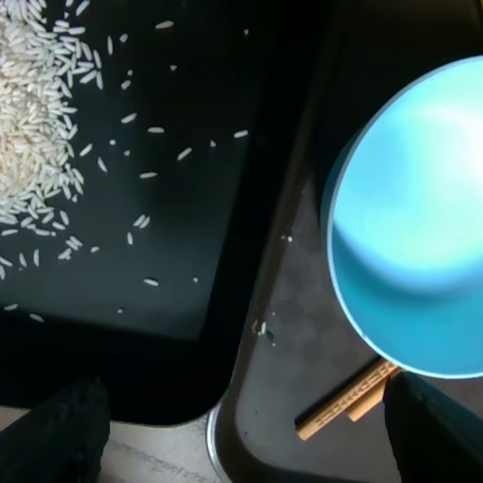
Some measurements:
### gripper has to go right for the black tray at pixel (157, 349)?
no

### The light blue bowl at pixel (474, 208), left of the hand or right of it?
right

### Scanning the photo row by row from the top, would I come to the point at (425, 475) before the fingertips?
no

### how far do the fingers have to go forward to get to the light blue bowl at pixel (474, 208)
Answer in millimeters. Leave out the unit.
120

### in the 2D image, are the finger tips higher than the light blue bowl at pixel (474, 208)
no

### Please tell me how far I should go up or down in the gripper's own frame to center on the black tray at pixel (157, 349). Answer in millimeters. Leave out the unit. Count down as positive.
61

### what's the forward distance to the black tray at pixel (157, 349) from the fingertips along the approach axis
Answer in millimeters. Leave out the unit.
88

